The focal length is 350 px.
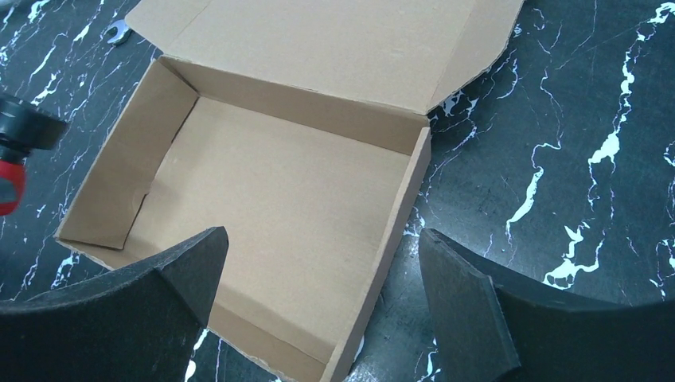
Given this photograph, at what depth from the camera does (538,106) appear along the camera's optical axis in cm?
27.3

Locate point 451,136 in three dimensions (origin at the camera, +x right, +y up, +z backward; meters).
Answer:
(0.094, 0.048, -0.285)

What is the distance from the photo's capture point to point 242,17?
0.33 meters

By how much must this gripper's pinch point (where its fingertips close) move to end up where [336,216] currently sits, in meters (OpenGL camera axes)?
(0.006, -0.001, -0.141)

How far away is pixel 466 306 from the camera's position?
0.314 ft

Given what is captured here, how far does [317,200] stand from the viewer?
0.30 metres

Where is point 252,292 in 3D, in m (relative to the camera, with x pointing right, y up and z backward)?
(-0.072, -0.082, -0.290)

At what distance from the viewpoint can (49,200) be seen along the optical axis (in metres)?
0.39

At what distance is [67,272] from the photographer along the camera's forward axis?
351 millimetres

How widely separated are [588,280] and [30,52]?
2.291 feet

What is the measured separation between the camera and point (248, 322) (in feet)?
0.93

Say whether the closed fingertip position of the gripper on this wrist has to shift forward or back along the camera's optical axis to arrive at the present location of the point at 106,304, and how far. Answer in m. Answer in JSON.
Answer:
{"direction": "back", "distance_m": 0.077}

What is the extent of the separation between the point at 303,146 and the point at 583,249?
233 millimetres

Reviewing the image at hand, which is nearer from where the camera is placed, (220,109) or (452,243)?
(452,243)

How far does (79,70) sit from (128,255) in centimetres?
27.8

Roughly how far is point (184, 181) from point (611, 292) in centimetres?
36.2

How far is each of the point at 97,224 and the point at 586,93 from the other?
42.7cm

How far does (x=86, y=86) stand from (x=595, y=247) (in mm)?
554

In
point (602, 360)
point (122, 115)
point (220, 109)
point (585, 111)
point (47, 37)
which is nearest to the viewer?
point (602, 360)

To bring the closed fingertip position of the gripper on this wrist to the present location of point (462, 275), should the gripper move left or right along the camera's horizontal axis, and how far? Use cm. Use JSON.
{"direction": "right", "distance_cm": 4.3}

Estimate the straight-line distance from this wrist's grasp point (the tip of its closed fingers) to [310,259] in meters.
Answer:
0.14

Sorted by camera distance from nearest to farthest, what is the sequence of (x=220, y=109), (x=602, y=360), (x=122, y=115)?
(x=602, y=360), (x=122, y=115), (x=220, y=109)

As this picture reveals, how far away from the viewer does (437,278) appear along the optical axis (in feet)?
0.40

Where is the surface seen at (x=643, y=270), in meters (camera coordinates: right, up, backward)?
(0.201, -0.050, -0.225)

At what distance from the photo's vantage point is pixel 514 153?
0.878 ft

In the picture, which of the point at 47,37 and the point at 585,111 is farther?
the point at 47,37

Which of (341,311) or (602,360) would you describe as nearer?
(602,360)
